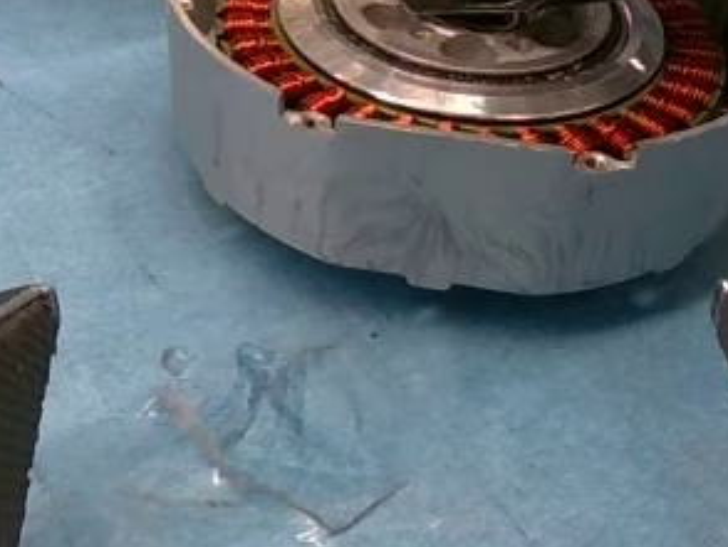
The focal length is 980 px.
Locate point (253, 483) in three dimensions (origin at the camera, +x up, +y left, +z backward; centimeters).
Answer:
(-2.6, 1.4, -12.1)

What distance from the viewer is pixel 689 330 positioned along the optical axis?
0.148 meters

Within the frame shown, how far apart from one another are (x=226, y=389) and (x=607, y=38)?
7.9cm

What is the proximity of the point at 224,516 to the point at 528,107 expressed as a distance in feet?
0.227

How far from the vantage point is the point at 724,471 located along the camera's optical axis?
5.08 inches

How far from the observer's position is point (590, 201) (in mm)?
126

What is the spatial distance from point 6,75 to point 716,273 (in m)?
0.132

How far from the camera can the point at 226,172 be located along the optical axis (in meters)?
0.140

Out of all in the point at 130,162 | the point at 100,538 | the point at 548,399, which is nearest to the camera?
the point at 100,538

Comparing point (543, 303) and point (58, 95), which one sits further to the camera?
point (58, 95)

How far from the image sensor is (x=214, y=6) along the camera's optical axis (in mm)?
163

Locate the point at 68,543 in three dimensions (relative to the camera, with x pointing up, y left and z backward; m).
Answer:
(-0.031, 0.034, -0.112)

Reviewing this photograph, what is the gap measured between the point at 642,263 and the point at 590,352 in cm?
1.5

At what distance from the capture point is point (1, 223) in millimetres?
152

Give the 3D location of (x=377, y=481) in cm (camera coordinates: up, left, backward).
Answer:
(-2.6, -0.2, -12.3)

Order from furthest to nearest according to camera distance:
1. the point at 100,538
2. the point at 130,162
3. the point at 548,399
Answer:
the point at 130,162, the point at 548,399, the point at 100,538

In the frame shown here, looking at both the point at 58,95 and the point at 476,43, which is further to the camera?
the point at 58,95

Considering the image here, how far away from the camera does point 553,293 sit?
0.495ft

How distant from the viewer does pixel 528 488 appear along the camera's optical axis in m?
0.125

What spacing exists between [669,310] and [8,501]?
0.329ft

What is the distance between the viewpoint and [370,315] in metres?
0.144

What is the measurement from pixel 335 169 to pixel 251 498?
0.043m

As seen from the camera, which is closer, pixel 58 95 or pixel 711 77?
pixel 711 77
